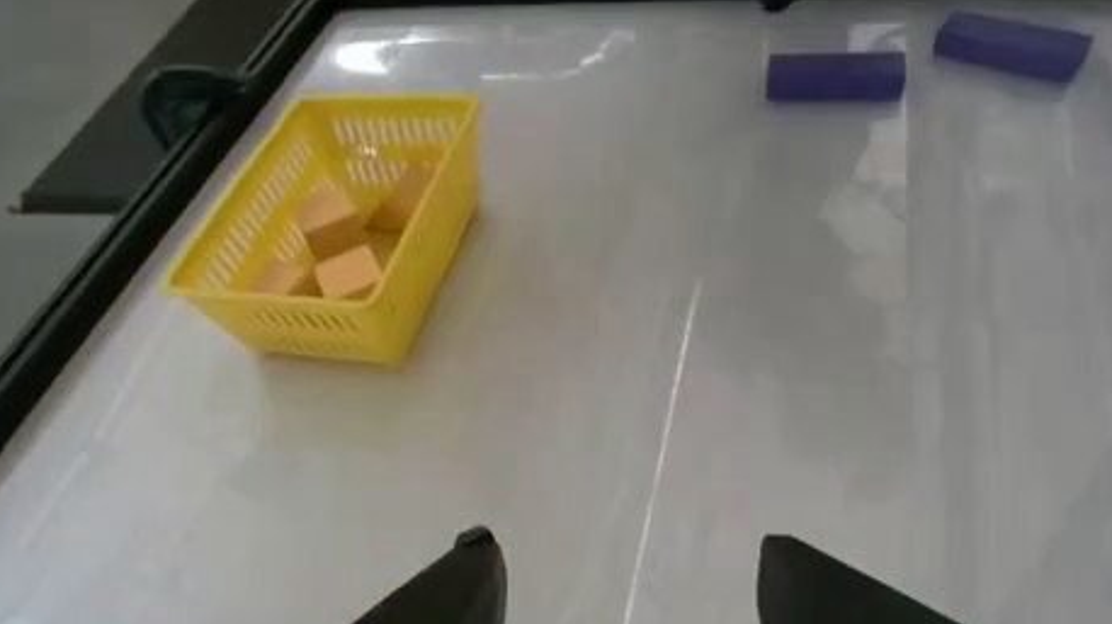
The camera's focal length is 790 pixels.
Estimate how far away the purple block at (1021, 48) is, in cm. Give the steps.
Physical span ≈ 7.6 cm
Opposite edges: (939, 34), (1082, 60)
Span in pixels = √((1082 - 939)² + (60 - 34)²) = 145 px
Distance from the camera = focal length × physical span / span in pixels = 790 × 7.6 / 145 = 41.4 cm
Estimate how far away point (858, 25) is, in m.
0.495
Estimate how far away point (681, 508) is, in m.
0.320
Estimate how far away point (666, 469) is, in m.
0.331
